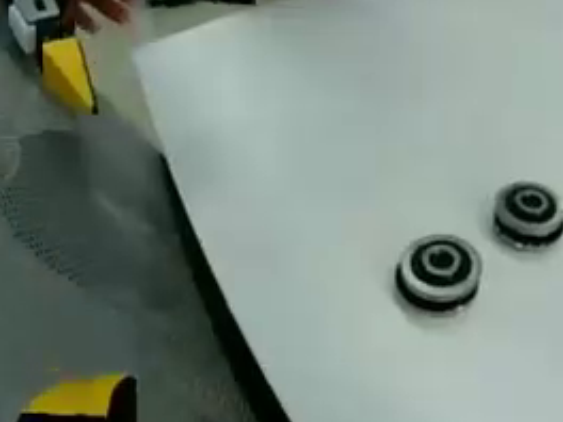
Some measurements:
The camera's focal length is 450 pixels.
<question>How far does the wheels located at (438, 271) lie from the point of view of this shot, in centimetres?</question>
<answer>The depth is 21.1 centimetres.</answer>
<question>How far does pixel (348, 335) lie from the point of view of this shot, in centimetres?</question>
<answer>The depth is 21.6 centimetres.</answer>
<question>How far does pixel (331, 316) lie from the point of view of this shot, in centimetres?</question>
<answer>The depth is 22.8 centimetres.</answer>
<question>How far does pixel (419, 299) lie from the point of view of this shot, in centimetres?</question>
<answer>The depth is 21.4 centimetres.</answer>
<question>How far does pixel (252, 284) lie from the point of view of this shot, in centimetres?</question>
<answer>The depth is 25.7 centimetres.</answer>
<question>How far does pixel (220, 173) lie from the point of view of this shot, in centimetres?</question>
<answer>The depth is 35.1 centimetres.</answer>
